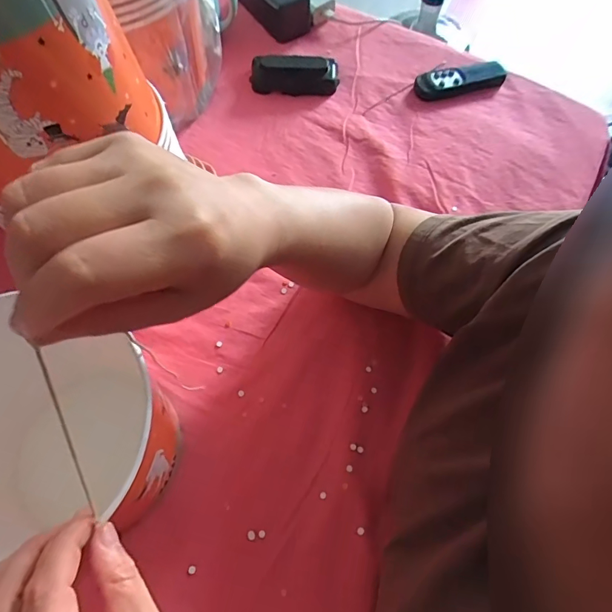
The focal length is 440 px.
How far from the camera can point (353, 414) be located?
0.37 metres

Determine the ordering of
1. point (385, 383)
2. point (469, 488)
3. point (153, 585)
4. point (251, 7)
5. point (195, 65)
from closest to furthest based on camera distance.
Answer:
point (469, 488) → point (153, 585) → point (385, 383) → point (195, 65) → point (251, 7)

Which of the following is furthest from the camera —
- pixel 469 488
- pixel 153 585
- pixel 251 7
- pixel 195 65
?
pixel 251 7

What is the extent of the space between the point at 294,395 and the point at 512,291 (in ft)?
0.66

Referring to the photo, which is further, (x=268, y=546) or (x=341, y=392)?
(x=341, y=392)

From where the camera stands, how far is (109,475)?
40.8 centimetres

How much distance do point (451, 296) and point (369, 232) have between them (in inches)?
3.14

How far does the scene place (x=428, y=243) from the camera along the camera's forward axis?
326mm

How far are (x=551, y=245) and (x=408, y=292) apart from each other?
0.10m

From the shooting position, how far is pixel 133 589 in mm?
209

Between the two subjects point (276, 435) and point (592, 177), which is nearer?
point (276, 435)

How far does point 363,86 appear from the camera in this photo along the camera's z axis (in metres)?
0.55

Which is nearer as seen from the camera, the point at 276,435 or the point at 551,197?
the point at 276,435

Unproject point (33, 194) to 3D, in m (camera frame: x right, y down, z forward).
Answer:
(-0.090, -0.037, 0.144)

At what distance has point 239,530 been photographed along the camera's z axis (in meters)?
0.34

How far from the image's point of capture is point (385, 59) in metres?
0.58

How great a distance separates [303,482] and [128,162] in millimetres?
286

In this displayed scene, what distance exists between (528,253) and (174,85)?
0.37 meters

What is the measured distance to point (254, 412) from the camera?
0.38 metres

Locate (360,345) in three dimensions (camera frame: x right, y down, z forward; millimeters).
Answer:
(50, 36, 404)

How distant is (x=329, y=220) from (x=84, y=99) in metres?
0.17

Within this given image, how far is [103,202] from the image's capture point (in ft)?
0.47

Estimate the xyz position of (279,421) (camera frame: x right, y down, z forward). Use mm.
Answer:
(-23, 100, 376)
